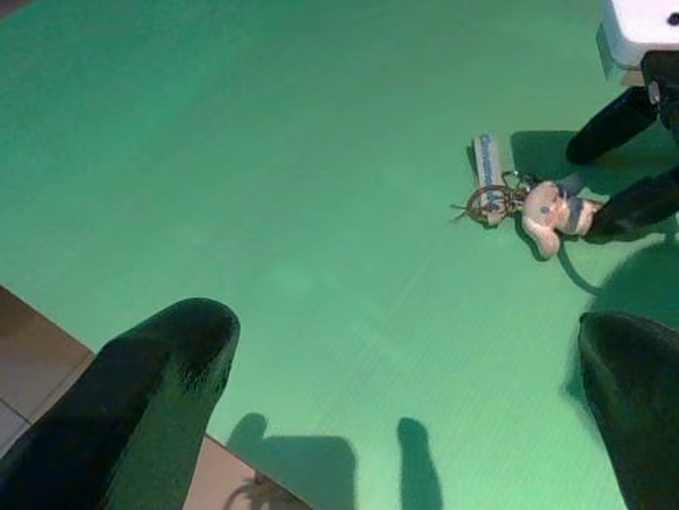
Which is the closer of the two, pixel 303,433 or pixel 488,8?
pixel 303,433
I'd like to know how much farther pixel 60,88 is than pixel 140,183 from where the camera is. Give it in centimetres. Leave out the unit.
6.1
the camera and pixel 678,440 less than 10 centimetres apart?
Yes
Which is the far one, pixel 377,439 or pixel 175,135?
pixel 175,135
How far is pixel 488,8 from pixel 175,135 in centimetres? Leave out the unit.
26.9
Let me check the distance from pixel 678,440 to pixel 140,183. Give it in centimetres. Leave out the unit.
34.4
